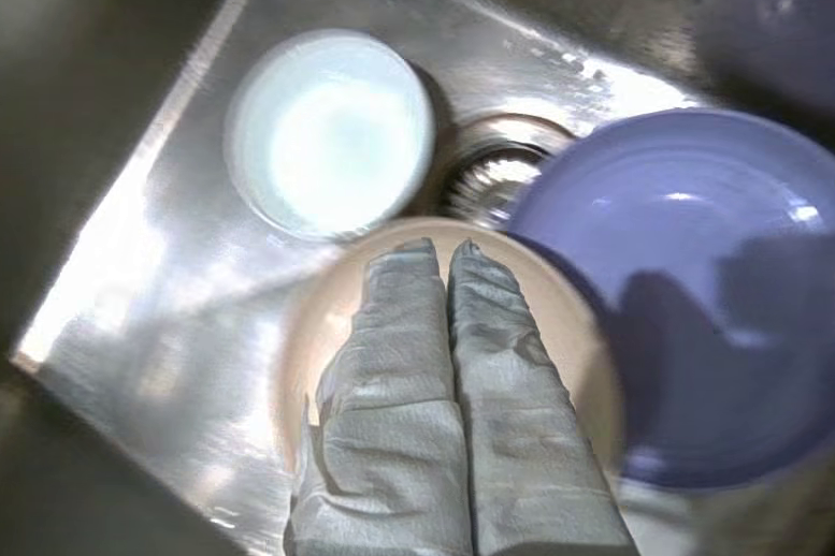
**Question:** Horizontal direction for moving the purple plate @ (710, 225) to the small white bowl @ (329, 118)? (left/right)
**Answer:** left

**Question:** is the small white bowl @ (329, 118) too wide for a gripper opening of 30 cm?
**Answer:** no

**Question:** On the screen, to get to the purple plate @ (710, 225), which vertical direction does the small white bowl @ (329, 118) need to take?
**Answer:** down

**Question:** Moving the beige plate @ (319, 331) toward the purple plate @ (710, 225): is that a move to the left or to the right in this view?
**Answer:** right

**Question:** Which vertical direction in the frame gets the small white bowl @ (329, 118) over to the beige plate @ (319, 331)?
**Answer:** down

